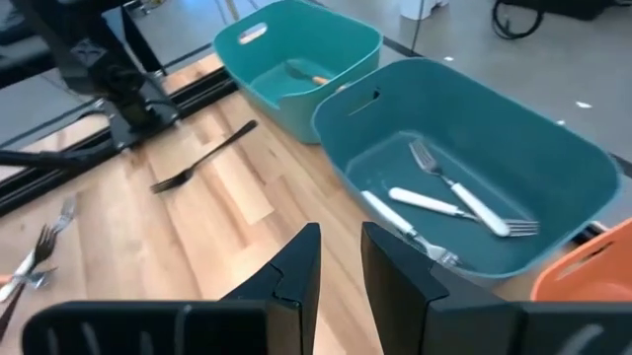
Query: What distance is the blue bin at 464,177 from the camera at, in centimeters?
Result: 42.5
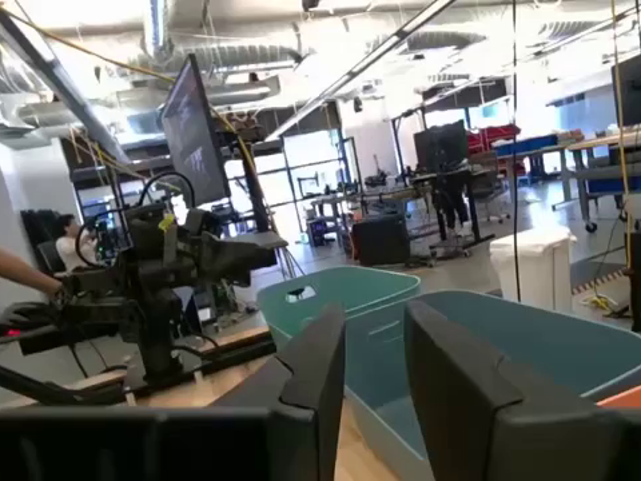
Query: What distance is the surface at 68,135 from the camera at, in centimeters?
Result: 498.7
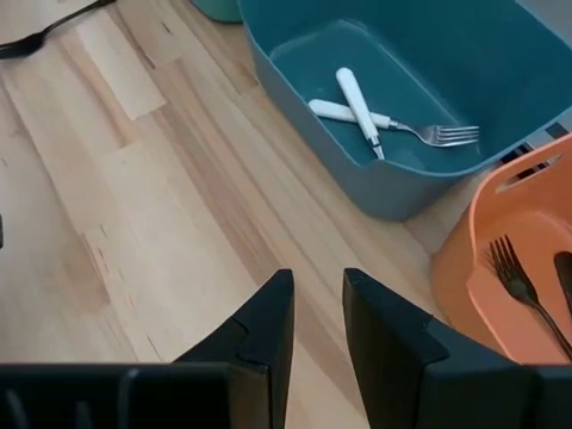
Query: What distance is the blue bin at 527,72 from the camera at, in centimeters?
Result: 32.5
